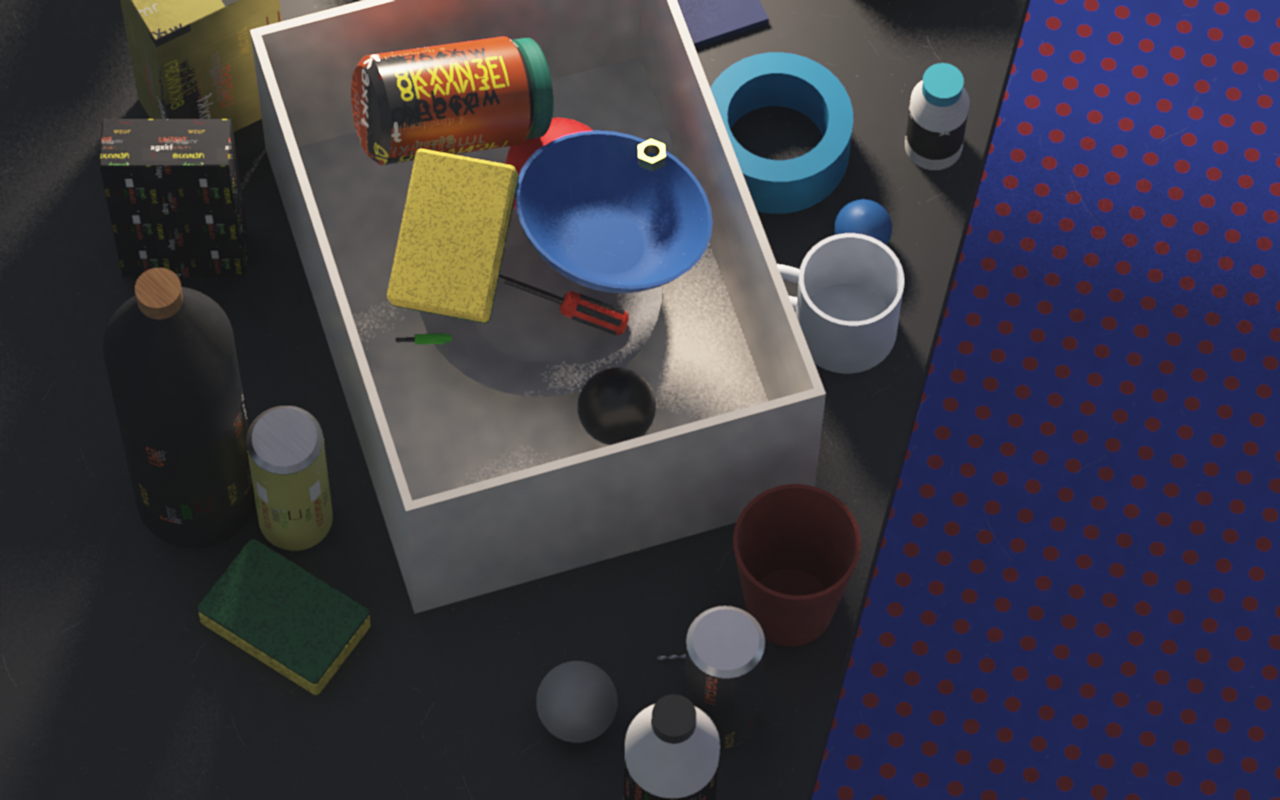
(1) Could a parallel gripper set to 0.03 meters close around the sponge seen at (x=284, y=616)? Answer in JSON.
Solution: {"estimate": false}
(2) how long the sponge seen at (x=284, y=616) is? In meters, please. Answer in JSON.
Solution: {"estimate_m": 0.11}
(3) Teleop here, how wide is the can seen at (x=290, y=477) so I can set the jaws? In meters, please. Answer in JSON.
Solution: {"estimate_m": 0.05}
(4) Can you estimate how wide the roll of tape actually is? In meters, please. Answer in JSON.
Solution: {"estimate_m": 0.10}
